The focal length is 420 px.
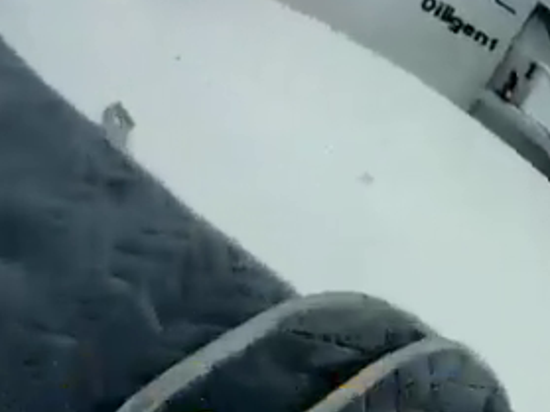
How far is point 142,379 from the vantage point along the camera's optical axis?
0.143 metres

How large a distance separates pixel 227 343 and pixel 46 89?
22.4 centimetres

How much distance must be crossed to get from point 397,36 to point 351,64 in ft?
6.443

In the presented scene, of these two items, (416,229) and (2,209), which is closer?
(2,209)

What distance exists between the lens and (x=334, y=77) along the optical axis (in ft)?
1.839

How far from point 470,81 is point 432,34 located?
35.9 cm

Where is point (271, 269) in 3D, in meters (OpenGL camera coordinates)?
(-0.002, -0.035, -0.229)

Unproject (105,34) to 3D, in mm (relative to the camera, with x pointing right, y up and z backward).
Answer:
(-178, 186, -394)

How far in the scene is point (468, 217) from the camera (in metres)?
0.398

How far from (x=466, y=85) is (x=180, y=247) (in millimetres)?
2472

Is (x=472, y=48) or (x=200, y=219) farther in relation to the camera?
(x=472, y=48)

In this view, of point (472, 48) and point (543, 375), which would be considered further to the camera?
point (472, 48)

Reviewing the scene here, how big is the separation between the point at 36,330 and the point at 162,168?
14.2 centimetres

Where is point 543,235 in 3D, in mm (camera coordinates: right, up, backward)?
(360, -34, -475)

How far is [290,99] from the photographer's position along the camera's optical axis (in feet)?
1.424

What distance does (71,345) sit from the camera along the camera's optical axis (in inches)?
5.54

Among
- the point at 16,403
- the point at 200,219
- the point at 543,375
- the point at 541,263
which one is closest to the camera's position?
the point at 16,403

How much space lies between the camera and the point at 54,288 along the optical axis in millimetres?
155

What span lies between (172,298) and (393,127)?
15.96 inches

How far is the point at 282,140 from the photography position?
35.1 centimetres

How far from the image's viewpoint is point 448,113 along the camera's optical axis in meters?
0.713

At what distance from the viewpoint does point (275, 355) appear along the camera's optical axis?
150 millimetres

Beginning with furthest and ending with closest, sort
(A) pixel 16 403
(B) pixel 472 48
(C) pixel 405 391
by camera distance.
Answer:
1. (B) pixel 472 48
2. (C) pixel 405 391
3. (A) pixel 16 403
